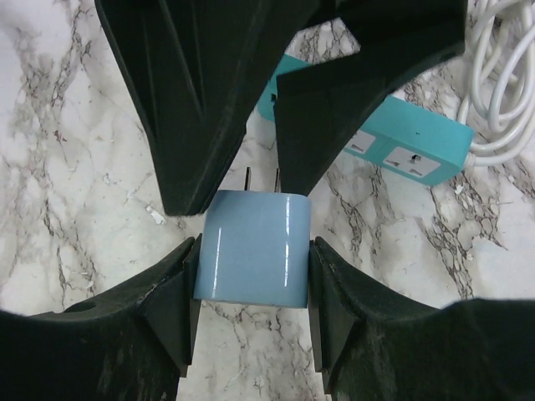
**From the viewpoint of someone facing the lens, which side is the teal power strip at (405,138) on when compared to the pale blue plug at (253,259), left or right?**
left

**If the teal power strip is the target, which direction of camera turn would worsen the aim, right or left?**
left

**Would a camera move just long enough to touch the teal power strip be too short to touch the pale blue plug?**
no

